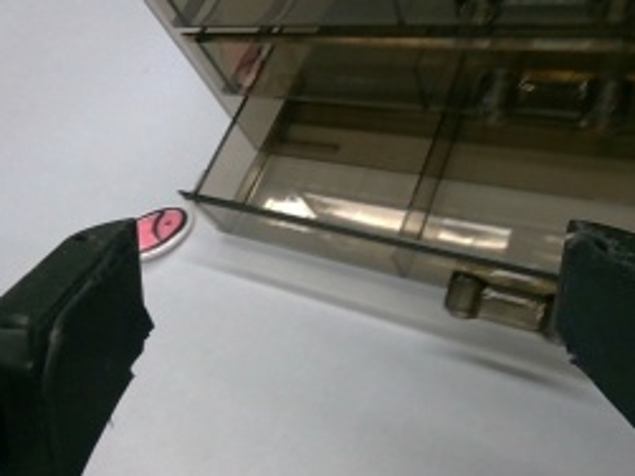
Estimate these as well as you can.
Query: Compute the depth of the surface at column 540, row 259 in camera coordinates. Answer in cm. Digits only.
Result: 17.0
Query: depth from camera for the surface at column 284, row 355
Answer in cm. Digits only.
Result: 18.5
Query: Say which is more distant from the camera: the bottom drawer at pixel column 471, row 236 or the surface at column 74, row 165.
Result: surface at column 74, row 165
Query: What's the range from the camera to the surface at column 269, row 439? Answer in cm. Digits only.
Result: 17.4
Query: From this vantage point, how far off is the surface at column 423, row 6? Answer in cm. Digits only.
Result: 12.8
